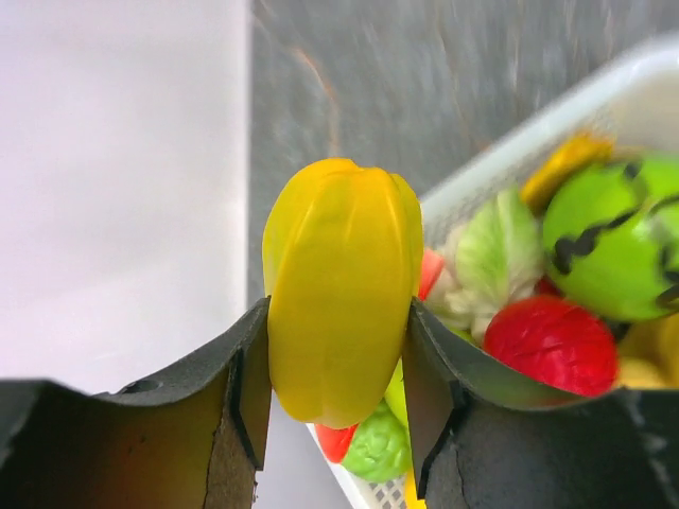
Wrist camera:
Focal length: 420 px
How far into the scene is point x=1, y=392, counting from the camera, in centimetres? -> 3.4 centimetres
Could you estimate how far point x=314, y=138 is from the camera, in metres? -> 0.423 metres
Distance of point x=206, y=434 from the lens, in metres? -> 0.066 metres
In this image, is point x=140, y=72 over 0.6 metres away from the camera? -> No
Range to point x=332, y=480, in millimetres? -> 412 millimetres
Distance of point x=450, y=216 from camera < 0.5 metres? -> Yes
